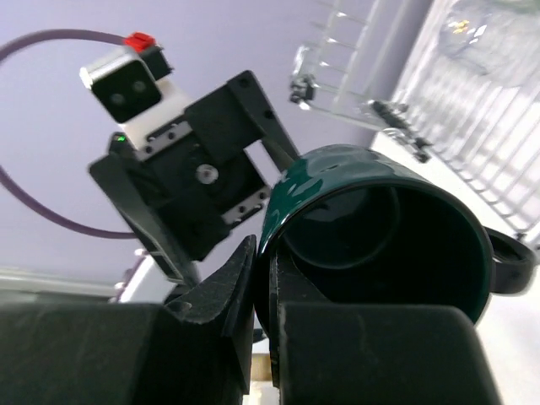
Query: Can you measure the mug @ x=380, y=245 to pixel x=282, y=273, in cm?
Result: 12.0 centimetres
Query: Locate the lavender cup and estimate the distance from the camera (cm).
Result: I can't spot any lavender cup.
